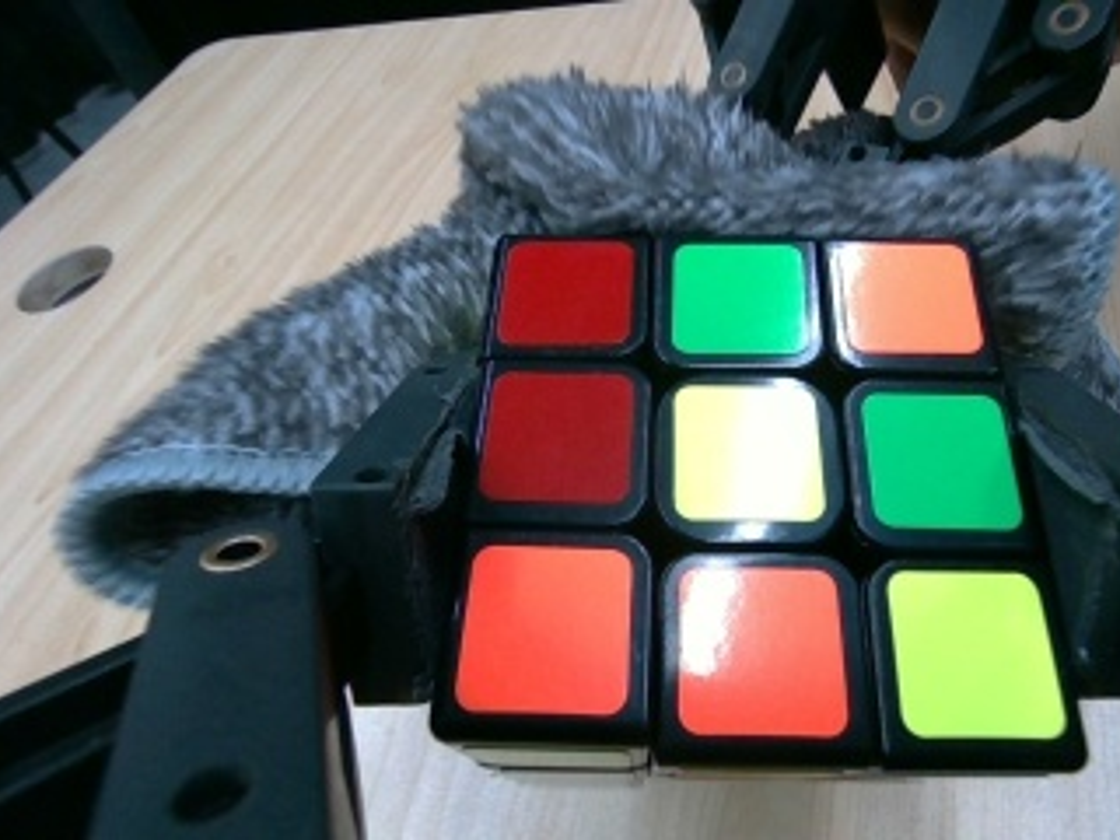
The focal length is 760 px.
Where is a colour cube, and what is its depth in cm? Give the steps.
Location: (761, 603)
Opposite edges: (471, 500), (1034, 511)
Apparent size = √((1034 − 471)² + (511 − 500)²) = 563 px
Real size ≈ 6.2 cm
Depth = focal length × real size ÷ apparent size = 760 × 6.2 ÷ 563 = 8.4 cm
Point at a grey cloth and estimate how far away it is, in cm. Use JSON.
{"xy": [250, 414], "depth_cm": 11.4}
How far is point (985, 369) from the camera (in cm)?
9.2
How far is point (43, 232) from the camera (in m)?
0.427
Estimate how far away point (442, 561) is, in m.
0.080
